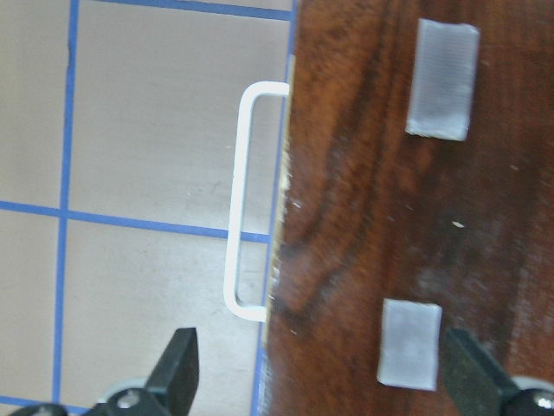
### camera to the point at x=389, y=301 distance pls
The camera is 24cm from the point at x=389, y=301.

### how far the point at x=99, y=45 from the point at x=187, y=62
They're about 10cm apart.

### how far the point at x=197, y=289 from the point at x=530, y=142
It comes to 36cm.

